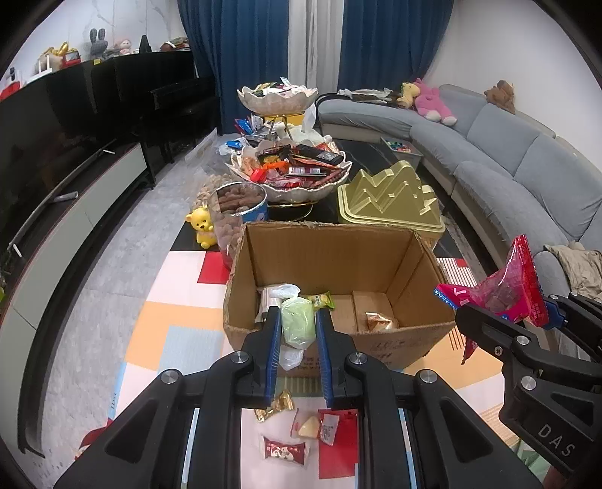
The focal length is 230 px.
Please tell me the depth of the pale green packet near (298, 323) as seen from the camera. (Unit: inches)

4.6in.

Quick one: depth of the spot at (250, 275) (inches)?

12.3in.

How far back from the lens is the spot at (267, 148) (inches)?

22.5in.

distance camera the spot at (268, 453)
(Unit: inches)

8.0in.

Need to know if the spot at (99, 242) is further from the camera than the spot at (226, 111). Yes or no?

No.

